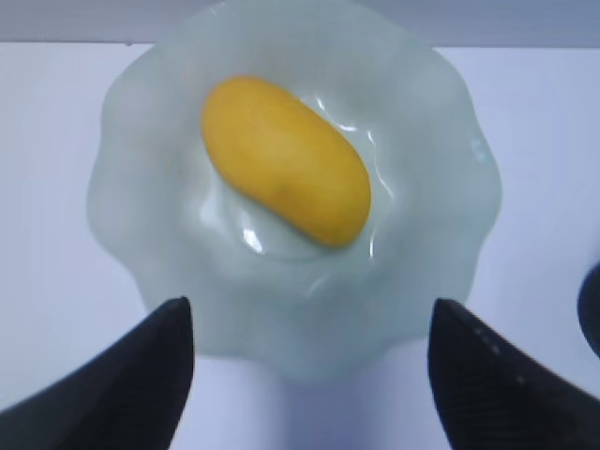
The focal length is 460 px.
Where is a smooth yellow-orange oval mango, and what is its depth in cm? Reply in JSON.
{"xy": [272, 147], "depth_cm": 23.9}
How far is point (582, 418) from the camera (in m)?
0.068
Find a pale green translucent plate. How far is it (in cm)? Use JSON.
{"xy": [294, 305], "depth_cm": 26.5}
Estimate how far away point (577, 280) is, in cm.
29.4
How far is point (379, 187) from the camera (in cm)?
29.6
